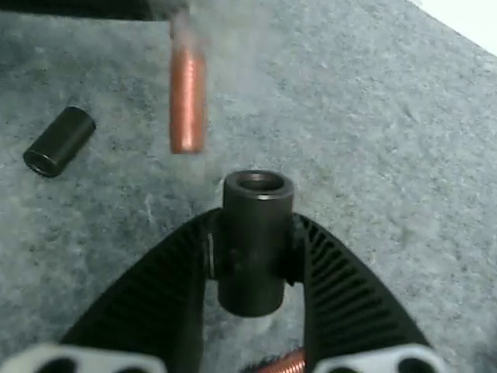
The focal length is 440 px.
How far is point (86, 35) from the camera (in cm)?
28.2
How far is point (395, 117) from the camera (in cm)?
32.0
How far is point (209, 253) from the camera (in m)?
0.112
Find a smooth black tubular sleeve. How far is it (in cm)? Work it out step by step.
Position in the image: (64, 138)
Edges: (34, 171), (87, 113)
Apparent span = sqrt((87 - 34)^2 + (171 - 113)^2) = 79 px
Physical span ≈ 3.8 cm
Distance from the camera = focal length * physical span / apparent span = 440 * 3.8 / 79 = 21.2 cm
